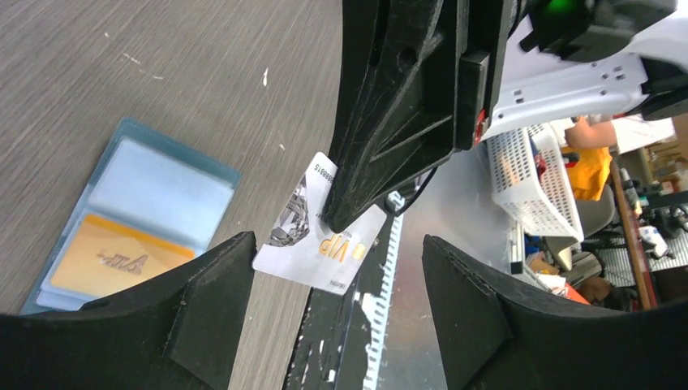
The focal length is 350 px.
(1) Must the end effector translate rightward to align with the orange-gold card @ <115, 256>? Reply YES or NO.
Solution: NO
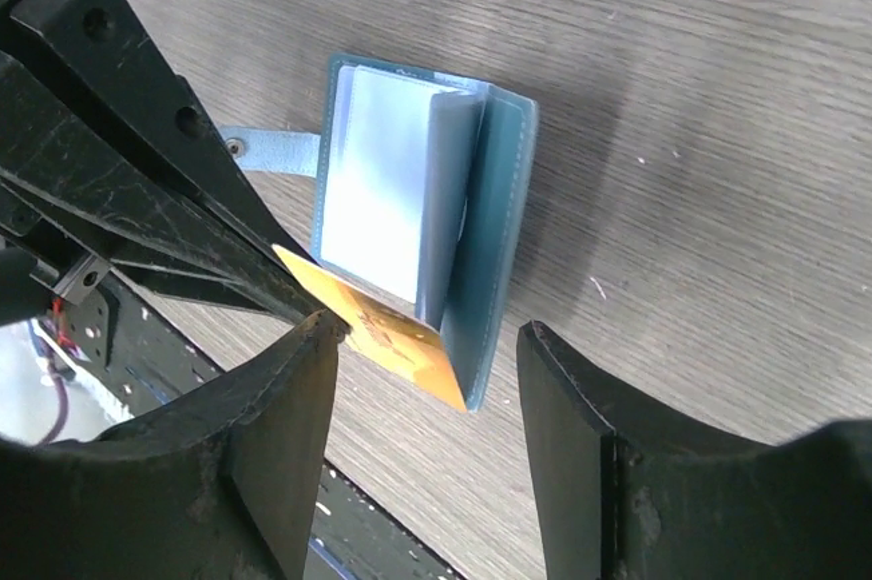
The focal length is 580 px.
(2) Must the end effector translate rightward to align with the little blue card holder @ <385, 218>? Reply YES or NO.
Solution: NO
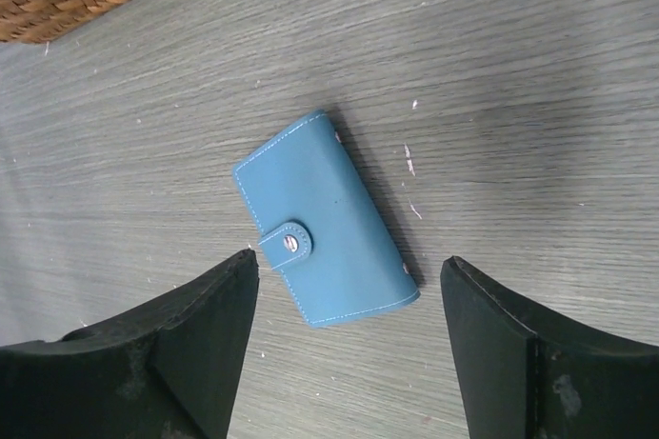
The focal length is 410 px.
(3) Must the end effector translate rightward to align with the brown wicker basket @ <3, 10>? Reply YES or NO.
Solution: NO
